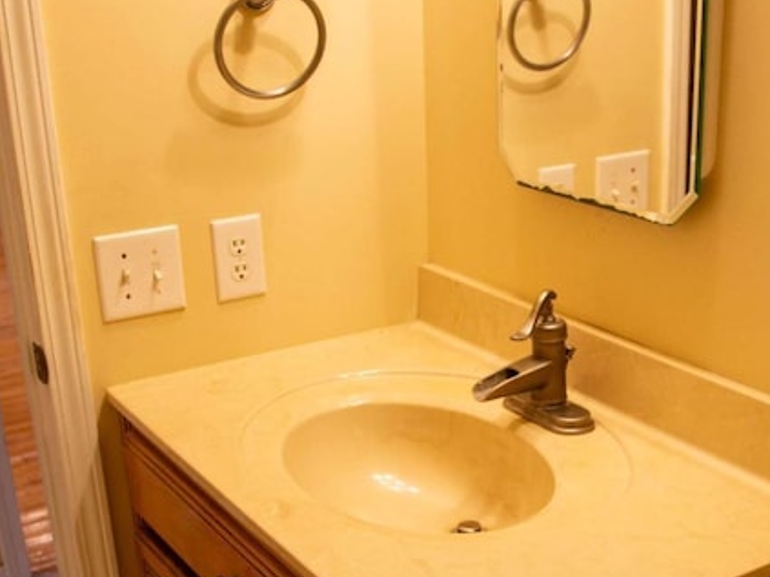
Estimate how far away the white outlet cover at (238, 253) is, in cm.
171.0
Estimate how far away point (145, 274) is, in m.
1.634
